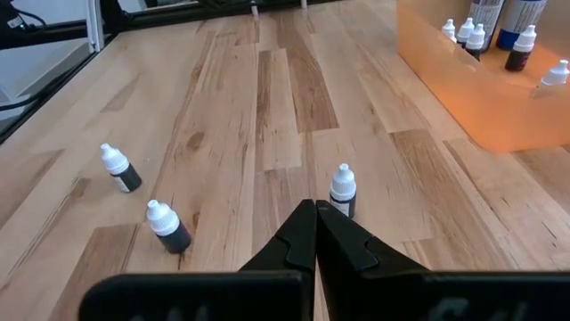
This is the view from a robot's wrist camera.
> To place the translucent orange plastic tray at column 511, row 114 at the small bottle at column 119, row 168, which direction across the image would it travel, left or right?
Left.
> If the gripper travels 21 centimetres the way it's pointing, do its fingertips pass the point level with the translucent orange plastic tray at column 511, row 114?
Yes.
> Using the small bottle as the origin, is the translucent orange plastic tray at column 511, row 114 up or down along the image's vertical axis?
Up.
